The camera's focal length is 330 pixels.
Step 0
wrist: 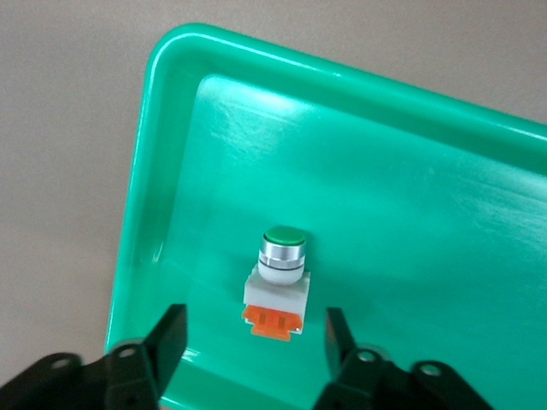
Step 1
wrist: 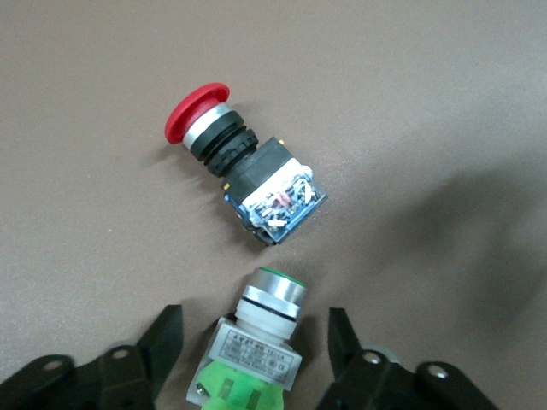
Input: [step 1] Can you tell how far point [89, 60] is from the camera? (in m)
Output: I'd estimate 0.173 m.
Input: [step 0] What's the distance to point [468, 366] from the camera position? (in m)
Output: Roughly 0.214 m.
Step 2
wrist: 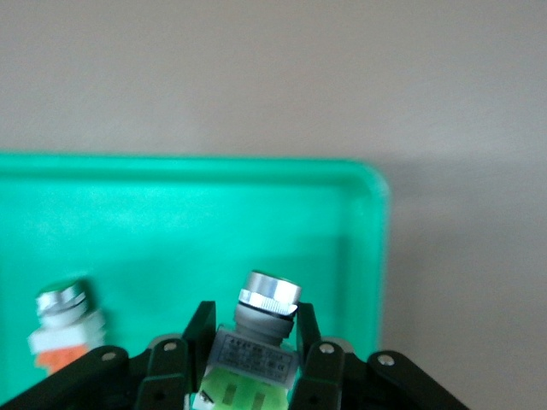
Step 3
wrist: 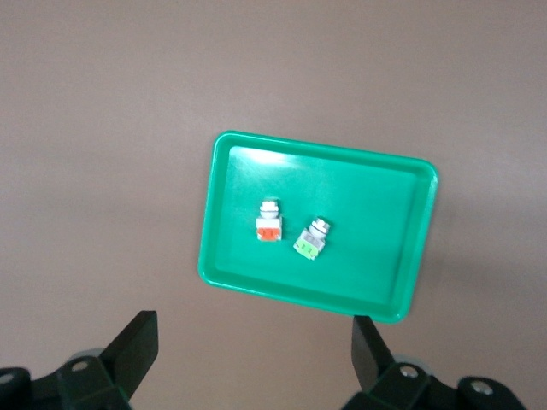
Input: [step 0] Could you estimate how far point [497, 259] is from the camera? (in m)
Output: The camera is 0.193 m from point [497, 259].
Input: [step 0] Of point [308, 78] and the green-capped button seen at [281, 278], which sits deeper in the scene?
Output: Farther: the green-capped button seen at [281, 278]
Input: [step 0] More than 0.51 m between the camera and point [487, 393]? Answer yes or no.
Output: no
